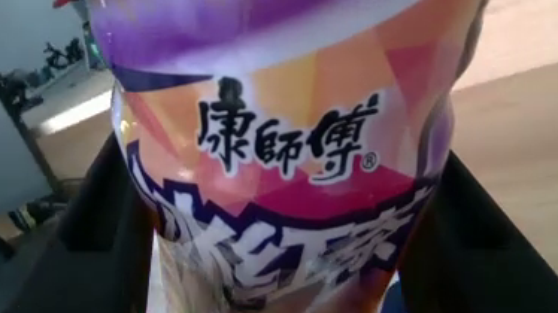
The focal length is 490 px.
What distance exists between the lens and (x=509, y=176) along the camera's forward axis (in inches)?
15.76

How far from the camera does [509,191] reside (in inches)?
15.30

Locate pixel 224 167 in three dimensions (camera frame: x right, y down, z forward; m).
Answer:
(-0.008, 0.002, 0.071)

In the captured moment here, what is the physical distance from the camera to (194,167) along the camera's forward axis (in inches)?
2.85

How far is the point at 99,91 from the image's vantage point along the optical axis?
0.604 m

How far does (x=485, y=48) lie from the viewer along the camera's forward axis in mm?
485

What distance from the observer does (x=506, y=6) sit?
0.452 meters

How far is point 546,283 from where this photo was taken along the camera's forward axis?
0.260 ft

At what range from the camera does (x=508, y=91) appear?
0.482m

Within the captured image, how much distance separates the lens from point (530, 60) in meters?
0.477
